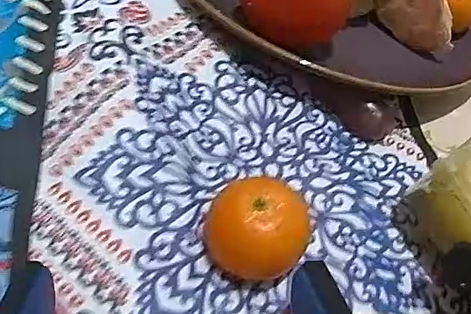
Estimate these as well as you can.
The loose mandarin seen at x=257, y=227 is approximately three centimetres in width.
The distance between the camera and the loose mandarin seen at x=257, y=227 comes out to fifteen centimetres.
